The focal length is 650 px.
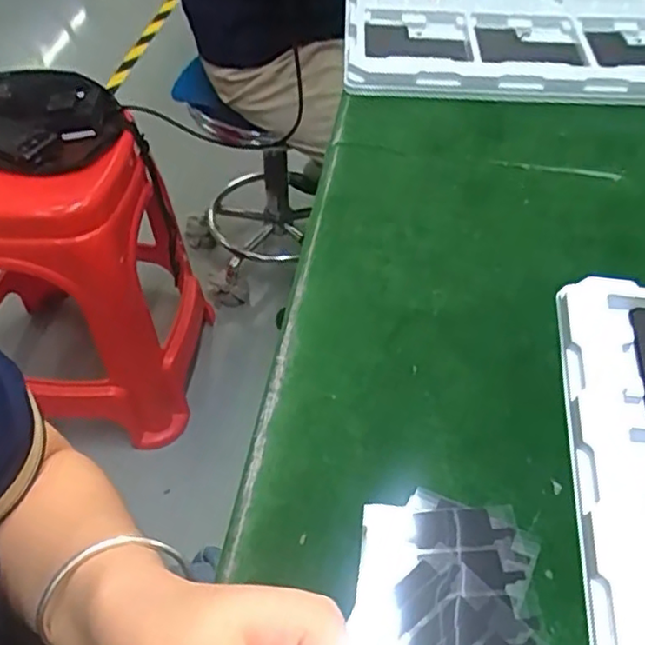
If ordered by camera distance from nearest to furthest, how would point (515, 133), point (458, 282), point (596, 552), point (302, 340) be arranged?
point (596, 552), point (302, 340), point (458, 282), point (515, 133)

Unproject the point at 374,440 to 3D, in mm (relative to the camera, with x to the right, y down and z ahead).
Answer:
(27, 63, 340)

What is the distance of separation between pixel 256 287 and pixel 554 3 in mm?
920

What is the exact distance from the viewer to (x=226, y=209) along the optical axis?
157.0 centimetres

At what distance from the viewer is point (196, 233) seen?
1.568 metres

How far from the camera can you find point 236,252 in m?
1.444

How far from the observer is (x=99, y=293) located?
1094 mm

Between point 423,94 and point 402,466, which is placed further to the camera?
point 423,94

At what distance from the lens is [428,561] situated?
0.291 metres

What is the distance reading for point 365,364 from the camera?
14.75 inches

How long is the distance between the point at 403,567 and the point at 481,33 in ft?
1.863

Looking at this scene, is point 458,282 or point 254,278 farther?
point 254,278

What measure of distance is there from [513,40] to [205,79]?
0.652 metres

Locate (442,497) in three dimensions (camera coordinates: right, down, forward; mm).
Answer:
(60, 87, 316)

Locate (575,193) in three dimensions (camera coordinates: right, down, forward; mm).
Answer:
(182, -91, 486)

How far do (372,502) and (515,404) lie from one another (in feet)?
0.341

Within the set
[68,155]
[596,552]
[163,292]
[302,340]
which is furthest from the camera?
[163,292]

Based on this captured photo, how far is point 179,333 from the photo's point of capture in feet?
4.029

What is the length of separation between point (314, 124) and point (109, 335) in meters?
0.497

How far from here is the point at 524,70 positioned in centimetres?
58.2

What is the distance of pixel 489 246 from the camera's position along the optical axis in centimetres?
44.2

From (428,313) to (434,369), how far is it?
50 millimetres

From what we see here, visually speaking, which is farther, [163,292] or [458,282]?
[163,292]
